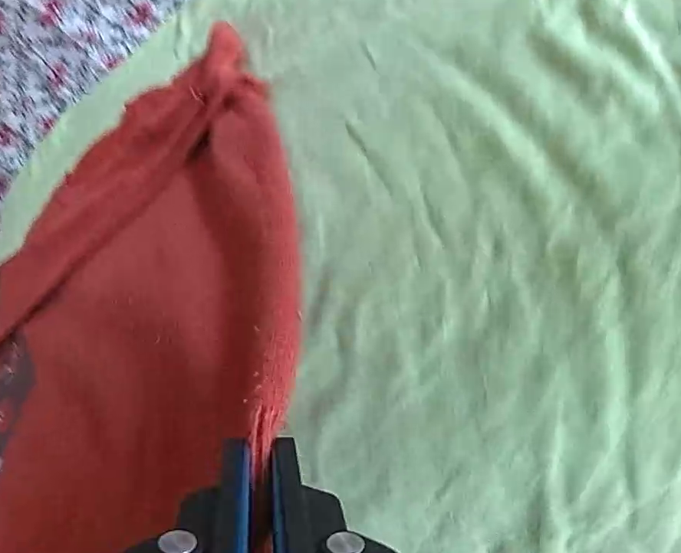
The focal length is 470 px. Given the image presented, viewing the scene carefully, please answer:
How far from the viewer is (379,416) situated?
0.435 feet

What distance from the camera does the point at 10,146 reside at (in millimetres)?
657

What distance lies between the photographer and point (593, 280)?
0.111 meters

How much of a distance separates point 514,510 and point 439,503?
0.067 feet

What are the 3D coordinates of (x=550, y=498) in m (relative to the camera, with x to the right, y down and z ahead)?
(0.050, 0.048, 0.093)

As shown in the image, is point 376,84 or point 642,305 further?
point 376,84

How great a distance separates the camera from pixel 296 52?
33.3 centimetres

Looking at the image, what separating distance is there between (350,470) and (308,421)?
0.93 inches

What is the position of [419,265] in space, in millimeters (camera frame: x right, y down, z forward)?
(25, -4, 151)

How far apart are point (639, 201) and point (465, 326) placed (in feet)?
0.205

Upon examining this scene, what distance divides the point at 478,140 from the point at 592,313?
0.256ft

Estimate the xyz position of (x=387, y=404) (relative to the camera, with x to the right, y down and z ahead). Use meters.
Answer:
(0.014, 0.036, 0.133)

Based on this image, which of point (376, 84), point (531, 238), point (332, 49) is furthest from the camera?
point (332, 49)

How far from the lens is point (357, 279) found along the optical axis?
16.5cm

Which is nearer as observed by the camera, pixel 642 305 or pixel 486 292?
pixel 642 305

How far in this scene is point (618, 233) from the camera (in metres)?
0.112

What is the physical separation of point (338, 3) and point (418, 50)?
161 millimetres

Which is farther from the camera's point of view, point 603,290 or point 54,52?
point 54,52

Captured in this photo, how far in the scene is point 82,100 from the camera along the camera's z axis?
641 millimetres

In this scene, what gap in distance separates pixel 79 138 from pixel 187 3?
0.254 meters

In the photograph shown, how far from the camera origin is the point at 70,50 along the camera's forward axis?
0.581 metres

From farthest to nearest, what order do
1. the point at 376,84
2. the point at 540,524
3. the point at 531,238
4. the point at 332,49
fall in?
the point at 332,49 → the point at 376,84 → the point at 531,238 → the point at 540,524

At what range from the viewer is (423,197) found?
0.540 feet
